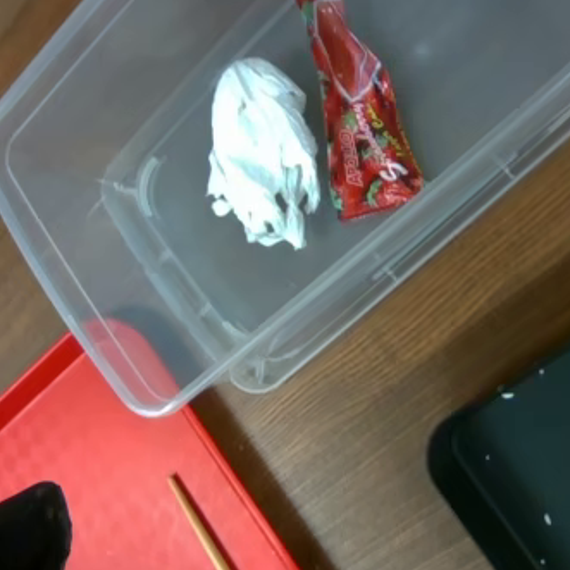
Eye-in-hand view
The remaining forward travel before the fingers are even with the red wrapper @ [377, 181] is 23cm.
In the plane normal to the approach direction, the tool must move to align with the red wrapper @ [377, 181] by 2cm to the right and 1cm up.
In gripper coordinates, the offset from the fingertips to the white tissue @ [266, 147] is 4cm to the left, 2cm up and 25cm forward.
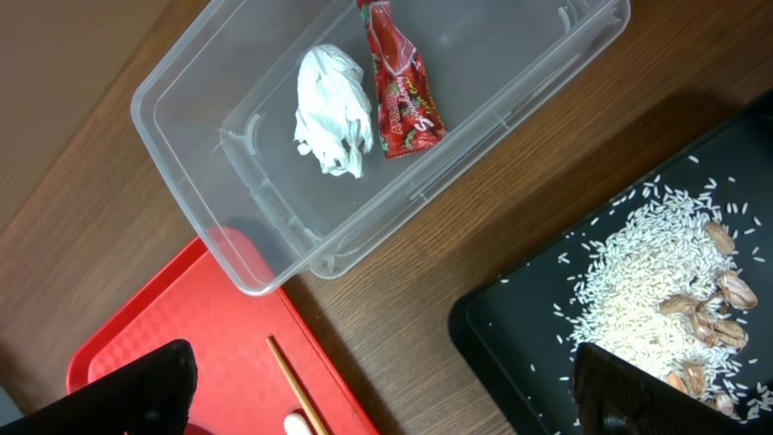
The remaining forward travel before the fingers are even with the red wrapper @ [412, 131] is 23cm.
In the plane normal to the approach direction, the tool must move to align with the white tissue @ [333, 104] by 4cm to the left and 2cm up.
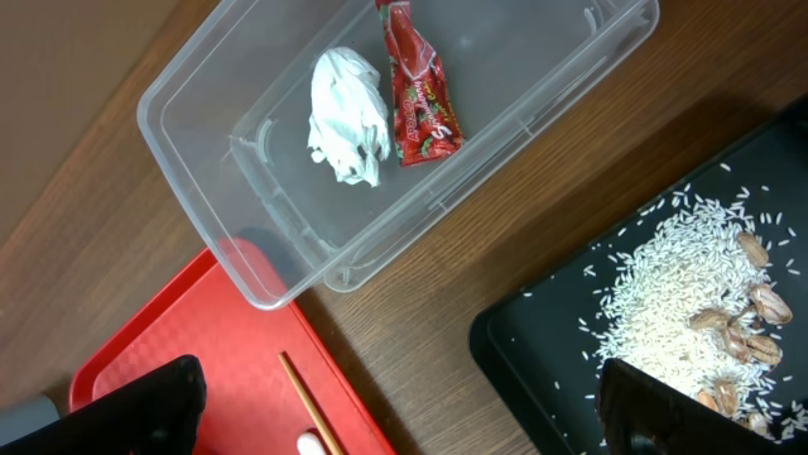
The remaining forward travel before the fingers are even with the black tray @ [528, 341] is 17cm.
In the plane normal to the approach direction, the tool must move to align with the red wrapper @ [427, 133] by 2cm to the right and 1cm up.
